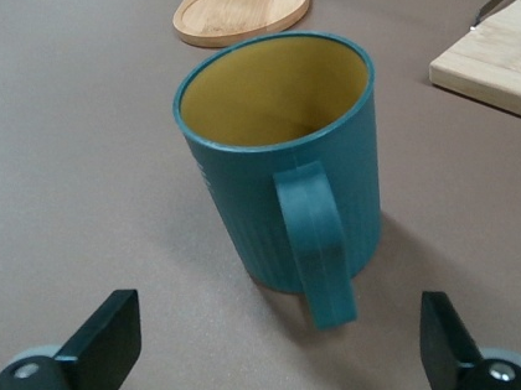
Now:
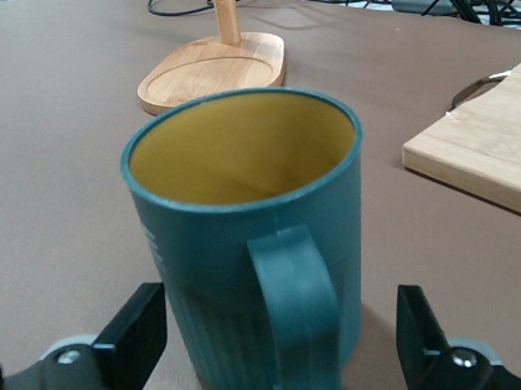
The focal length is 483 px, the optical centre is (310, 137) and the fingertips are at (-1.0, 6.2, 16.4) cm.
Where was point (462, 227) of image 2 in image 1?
[485, 137]
